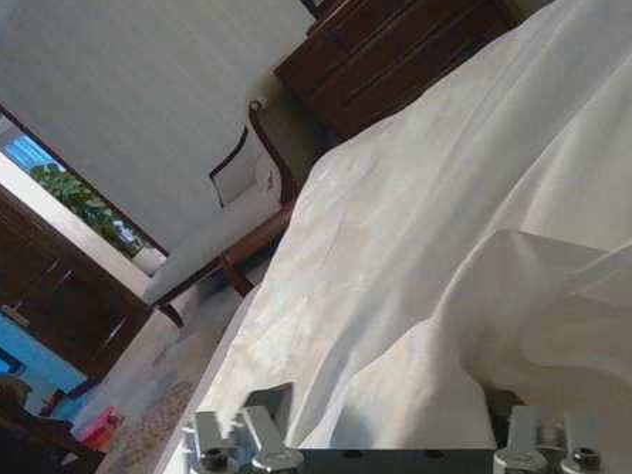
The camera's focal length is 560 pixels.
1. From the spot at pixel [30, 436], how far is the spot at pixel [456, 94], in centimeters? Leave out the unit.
299.9
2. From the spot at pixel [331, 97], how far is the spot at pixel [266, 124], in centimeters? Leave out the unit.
38.1
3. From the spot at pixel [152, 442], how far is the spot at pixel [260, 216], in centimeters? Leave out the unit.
136.7
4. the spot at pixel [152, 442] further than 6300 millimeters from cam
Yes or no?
No
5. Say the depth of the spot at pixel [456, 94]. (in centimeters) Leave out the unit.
122.3
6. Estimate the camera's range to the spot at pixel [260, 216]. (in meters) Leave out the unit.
3.326
